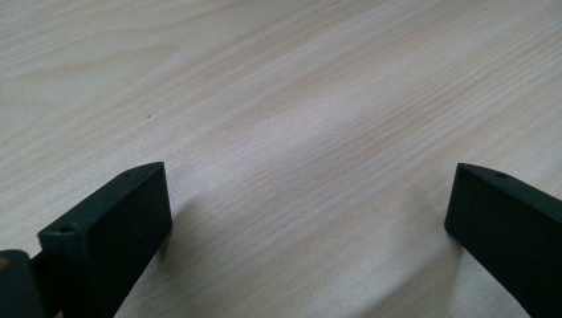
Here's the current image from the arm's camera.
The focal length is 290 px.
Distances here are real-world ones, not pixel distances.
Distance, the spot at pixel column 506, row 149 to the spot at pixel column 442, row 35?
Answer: 8cm
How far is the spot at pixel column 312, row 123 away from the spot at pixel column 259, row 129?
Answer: 3cm
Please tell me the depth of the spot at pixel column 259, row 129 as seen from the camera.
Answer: 14cm
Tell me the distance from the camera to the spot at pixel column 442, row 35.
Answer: 18cm
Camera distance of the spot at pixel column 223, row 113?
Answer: 15cm
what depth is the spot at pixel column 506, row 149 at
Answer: 14cm
